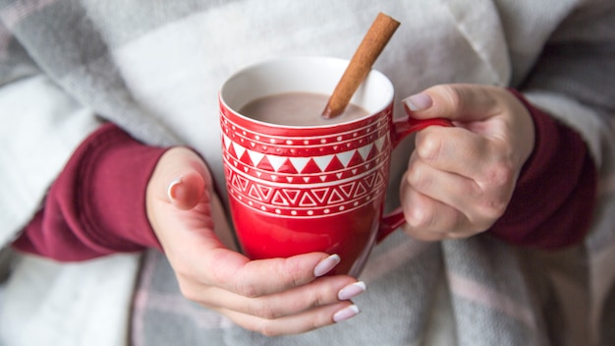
- breadth of the red mug: 4.3 inches
- est. length of the mug rim: 3.7 inches
- nearer of the mug rim and the red mug: the red mug
- object width the cinnamon stick: 0.5 inches
